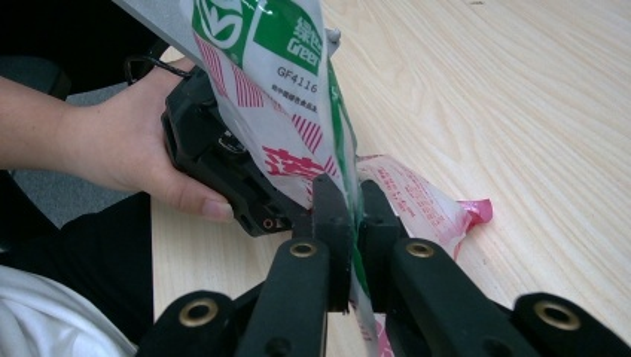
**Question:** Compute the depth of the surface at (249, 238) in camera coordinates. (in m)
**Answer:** 0.229 metres.

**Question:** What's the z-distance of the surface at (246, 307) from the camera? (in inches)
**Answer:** 2.5 inches.

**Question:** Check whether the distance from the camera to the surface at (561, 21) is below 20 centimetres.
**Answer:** Nope.

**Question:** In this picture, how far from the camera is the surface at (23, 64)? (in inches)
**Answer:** 12.1 inches.

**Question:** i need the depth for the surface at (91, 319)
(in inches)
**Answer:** 11.1 inches.

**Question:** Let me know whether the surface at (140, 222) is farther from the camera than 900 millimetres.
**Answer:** Nope.

